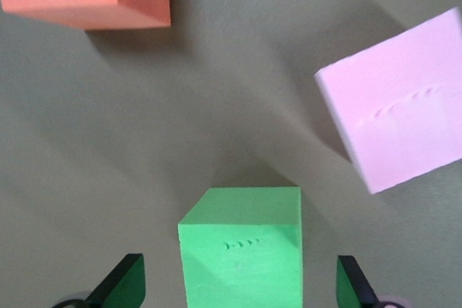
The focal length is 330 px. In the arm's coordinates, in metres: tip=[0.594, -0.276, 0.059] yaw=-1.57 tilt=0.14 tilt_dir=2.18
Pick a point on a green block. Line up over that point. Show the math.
Green block: at (241, 270)
Spot straight below the gripper: (242, 268)
Error right in the image: about -0.001 m
Error up in the image: about -0.001 m
Image right, in the arm's axes = (cos(yaw), sin(yaw)) = (cos(-1.57), sin(-1.57)) = (0.001, -1.000)
Image up, in the arm's axes = (-sin(yaw), cos(yaw)) = (1.000, 0.001)
Move = error right * image right + error up * image up = -0.001 * (0.001, -1.000) + (-0.001) * (1.000, 0.001) = (-0.001, 0.001) m
Goal = tip + move = (0.594, -0.276) + (-0.001, 0.001) = (0.593, -0.275) m
Distance to move = sqrt((-0.001)^2 + 0.001^2) = 0.001 m
Lined up before the move (within 0.02 m)? 0.001 < 0.02, so yes
